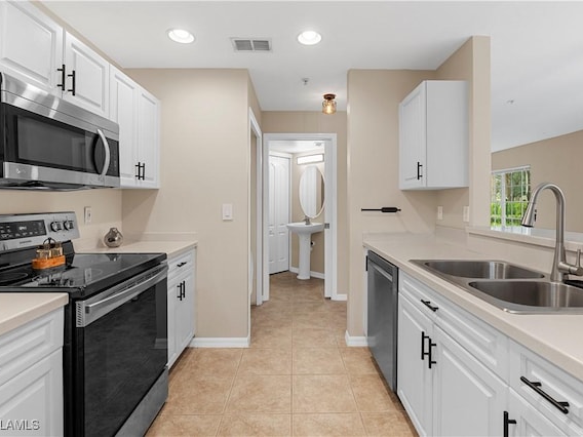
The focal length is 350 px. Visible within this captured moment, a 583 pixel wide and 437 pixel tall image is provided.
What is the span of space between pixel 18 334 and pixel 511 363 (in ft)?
4.79

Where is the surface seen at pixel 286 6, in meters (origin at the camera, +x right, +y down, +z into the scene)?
(-0.03, -1.29, 2.14)

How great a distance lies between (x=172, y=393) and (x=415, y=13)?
9.46 ft

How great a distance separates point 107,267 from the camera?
1.75 m

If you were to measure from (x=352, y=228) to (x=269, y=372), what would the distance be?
135 centimetres

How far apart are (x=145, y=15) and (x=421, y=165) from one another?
2130 millimetres

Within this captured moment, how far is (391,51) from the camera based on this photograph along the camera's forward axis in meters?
2.72

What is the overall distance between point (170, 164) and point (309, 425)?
2267 mm

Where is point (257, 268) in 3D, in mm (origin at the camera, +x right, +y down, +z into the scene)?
(-413, 599, 4241)

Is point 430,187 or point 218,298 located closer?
point 430,187

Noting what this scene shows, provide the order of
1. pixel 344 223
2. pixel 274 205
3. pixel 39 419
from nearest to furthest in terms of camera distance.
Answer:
1. pixel 39 419
2. pixel 344 223
3. pixel 274 205

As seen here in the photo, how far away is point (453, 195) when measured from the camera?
9.17ft

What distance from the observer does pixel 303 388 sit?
2.36 metres

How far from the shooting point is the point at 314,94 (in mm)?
3761

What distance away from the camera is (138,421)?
174cm

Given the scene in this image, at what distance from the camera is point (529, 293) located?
59.4 inches

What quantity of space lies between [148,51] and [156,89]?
37 cm

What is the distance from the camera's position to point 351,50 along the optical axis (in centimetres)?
271

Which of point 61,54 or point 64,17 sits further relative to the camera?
point 64,17

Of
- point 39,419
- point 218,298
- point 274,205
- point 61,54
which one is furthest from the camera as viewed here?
point 274,205

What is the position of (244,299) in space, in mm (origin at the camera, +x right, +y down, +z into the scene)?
(-408, 705, 3084)

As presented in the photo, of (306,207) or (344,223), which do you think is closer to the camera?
(344,223)

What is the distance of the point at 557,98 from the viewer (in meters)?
4.29
